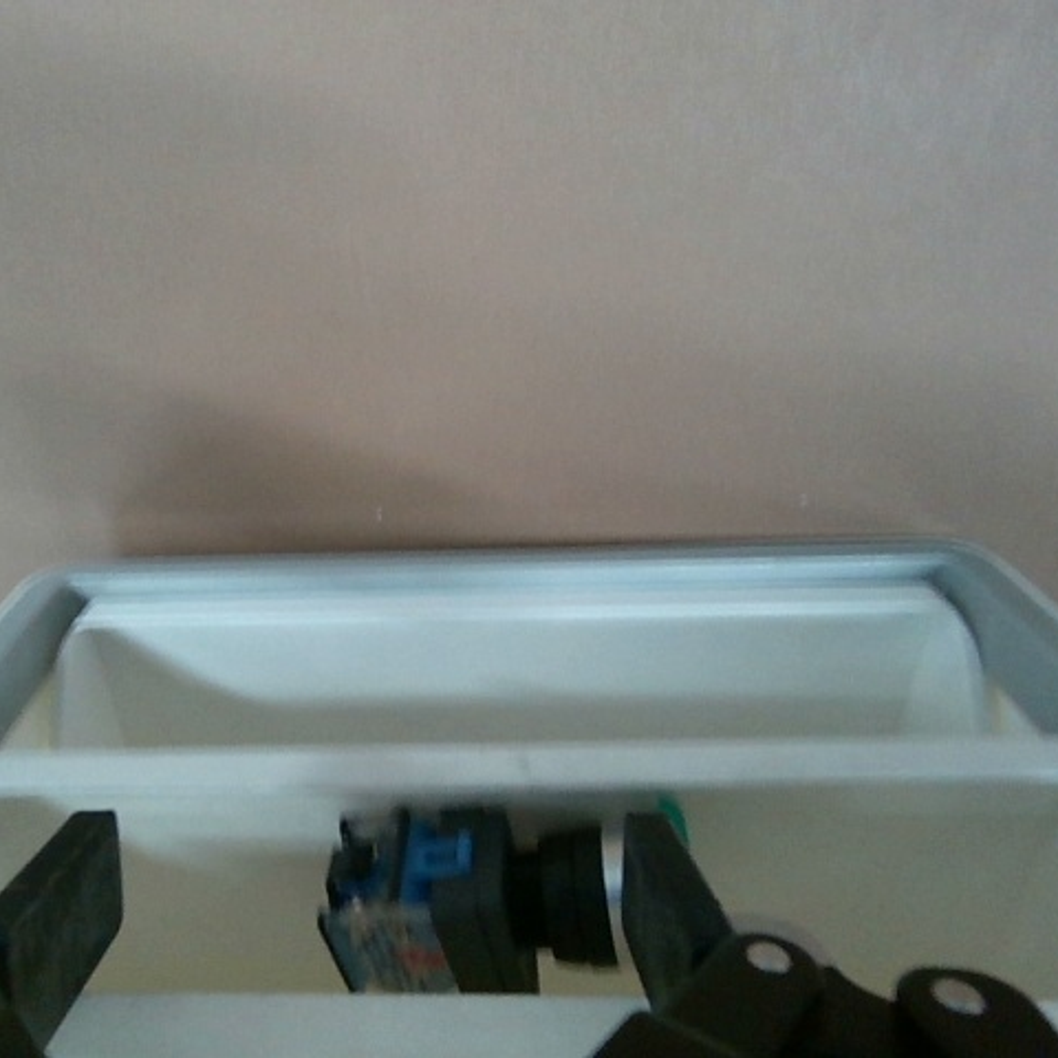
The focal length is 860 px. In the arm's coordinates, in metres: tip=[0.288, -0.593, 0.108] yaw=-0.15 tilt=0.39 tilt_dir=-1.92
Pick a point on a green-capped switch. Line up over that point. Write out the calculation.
Green-capped switch: pixel (474, 900)
Going straight down, the gripper lands at: (372, 861)
Gap right in the image ≈ 0.019 m
Gap up in the image ≈ -0.013 m
Image right, in the arm's axes = (cos(yaw), sin(yaw)) = (cos(-0.15), sin(-0.15)) = (0.989, -0.149)
Image up, in the arm's axes = (-sin(yaw), cos(yaw)) = (0.149, 0.989)
Move = gap right × image right + gap up × image up = 0.019 × (0.989, -0.149) + (-0.013) × (0.149, 0.989) = (0.017, -0.016) m
Target = tip + move = (0.288, -0.593) + (0.017, -0.016) = (0.305, -0.609) m
Length of the move = √(0.017² + (-0.016)²) = 0.023 m
Lined up to begin with (within 0.02 m)? 0.023 ≥ 0.02, so no
